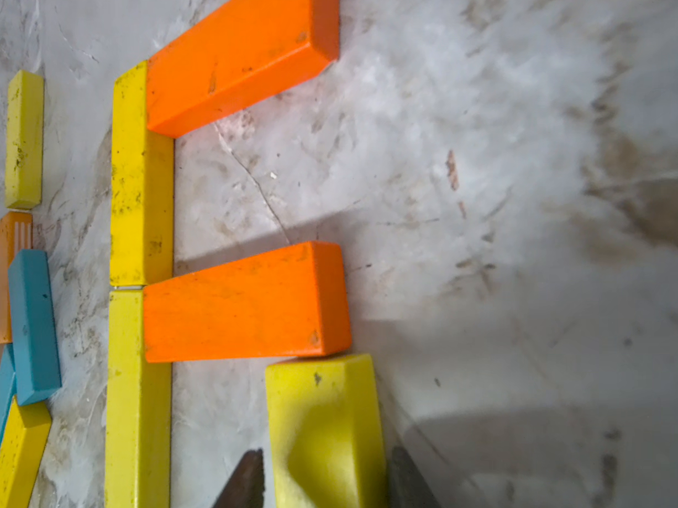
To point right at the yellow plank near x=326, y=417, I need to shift 1 millimeter to the left and 13 millimeters up.
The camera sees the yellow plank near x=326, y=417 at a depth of 93 millimeters.
